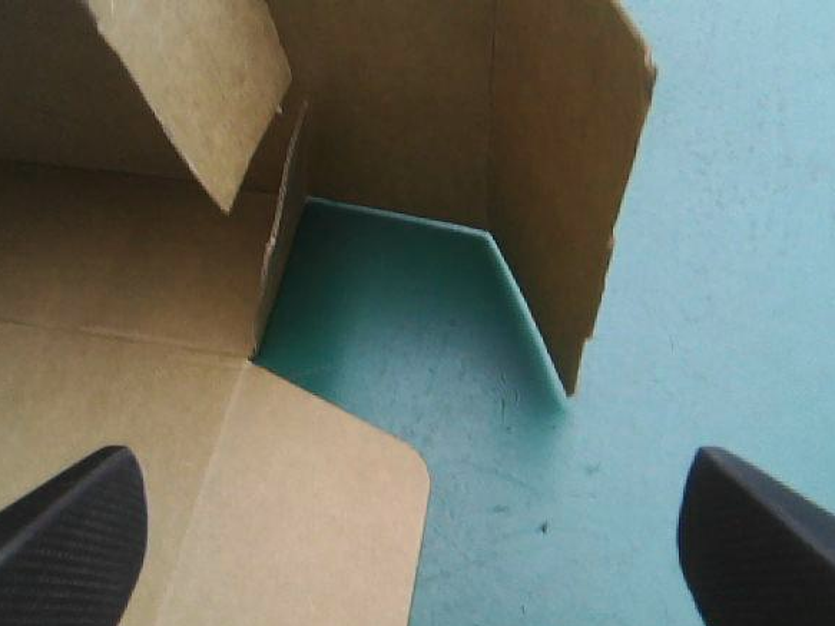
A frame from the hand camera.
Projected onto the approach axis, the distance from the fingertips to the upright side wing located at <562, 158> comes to 4.8 in.
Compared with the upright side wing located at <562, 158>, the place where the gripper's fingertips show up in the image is lower.
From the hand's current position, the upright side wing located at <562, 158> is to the right.
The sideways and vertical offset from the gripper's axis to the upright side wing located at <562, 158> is 1.9 in right and 1.5 in up.
